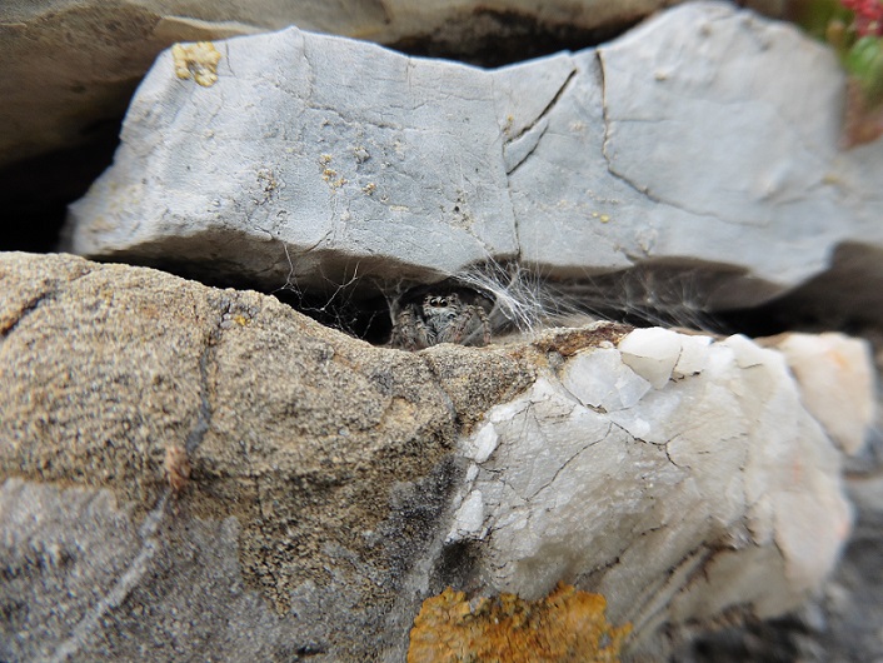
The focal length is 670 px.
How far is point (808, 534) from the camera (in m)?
0.070
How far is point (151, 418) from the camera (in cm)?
5.1
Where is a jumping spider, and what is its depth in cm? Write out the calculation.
Position in the image: (440, 323)
Edges: (393, 327), (489, 320)
Size in pixels = sqrt((489 - 393)**2 + (327 - 320)**2) = 96 px
True size ~ 1.1 cm
Distance = focal length * true size / size in pixels = 670 * 1.1 / 96 = 7.7 cm
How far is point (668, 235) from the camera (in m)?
0.080
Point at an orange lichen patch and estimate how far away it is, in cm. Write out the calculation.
Position in the image: (515, 628)
Edges: (410, 633), (630, 628)
Size in pixels = sqrt((630 - 410)**2 + (633 - 628)**2) = 220 px
True size ~ 2.0 cm
Distance = focal length * true size / size in pixels = 670 * 2.0 / 220 = 6.1 cm
